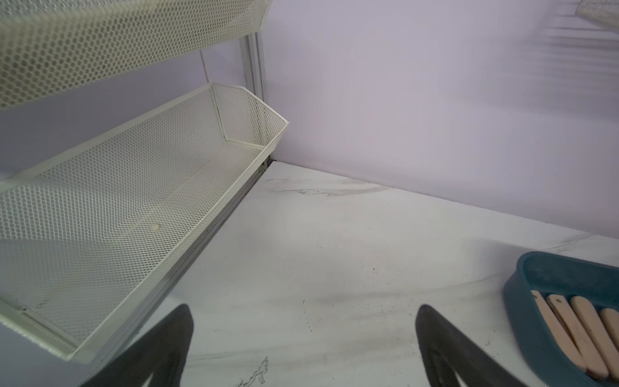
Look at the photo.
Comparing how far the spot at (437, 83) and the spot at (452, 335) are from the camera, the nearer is the spot at (452, 335).
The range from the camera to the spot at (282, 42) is 44.6 centimetres.
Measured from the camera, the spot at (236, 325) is 31.5 centimetres away.
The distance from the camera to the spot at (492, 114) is 39.8 centimetres.
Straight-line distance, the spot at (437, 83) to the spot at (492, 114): 11.0 centimetres.
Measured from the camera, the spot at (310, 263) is 38.4 centimetres away.
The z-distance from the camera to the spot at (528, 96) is 36.9 centimetres.
